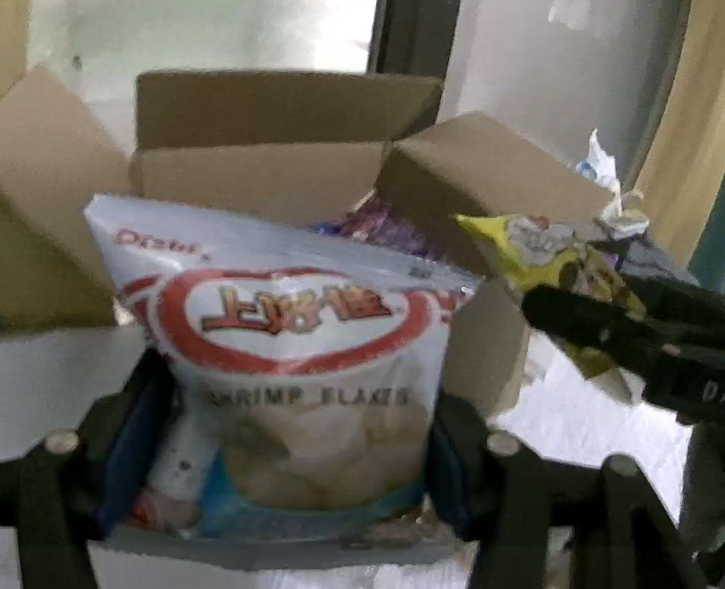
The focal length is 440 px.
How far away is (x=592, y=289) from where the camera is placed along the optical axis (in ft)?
0.590

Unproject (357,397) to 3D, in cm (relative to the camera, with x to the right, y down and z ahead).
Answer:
(-0.1, 2.0, 8.4)

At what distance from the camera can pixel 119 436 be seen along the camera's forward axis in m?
0.072

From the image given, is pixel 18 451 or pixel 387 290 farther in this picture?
pixel 18 451

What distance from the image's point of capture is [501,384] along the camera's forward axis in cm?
31.6

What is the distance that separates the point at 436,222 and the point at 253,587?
338mm

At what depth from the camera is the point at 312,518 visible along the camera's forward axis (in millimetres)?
84

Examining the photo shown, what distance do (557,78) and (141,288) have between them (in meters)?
0.722

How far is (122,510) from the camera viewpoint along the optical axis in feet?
0.222

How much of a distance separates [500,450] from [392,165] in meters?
0.411

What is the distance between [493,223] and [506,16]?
45.2cm

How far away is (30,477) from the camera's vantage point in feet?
0.180

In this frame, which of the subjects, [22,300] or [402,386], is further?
[22,300]

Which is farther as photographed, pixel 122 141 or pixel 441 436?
pixel 122 141

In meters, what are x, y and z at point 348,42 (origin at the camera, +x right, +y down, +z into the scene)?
(-0.006, -0.273, 0.422)

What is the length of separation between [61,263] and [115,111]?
0.530 ft

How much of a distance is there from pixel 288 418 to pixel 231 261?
0.034 m

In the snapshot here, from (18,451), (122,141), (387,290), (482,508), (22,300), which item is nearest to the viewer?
(482,508)

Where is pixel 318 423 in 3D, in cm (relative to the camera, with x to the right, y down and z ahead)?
(-0.8, 2.5, 8.1)

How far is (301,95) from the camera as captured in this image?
1.049 ft

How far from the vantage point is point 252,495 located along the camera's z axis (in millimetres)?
81

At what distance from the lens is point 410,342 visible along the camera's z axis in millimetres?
89

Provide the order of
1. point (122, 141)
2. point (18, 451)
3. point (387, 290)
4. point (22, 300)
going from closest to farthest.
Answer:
point (387, 290), point (18, 451), point (22, 300), point (122, 141)
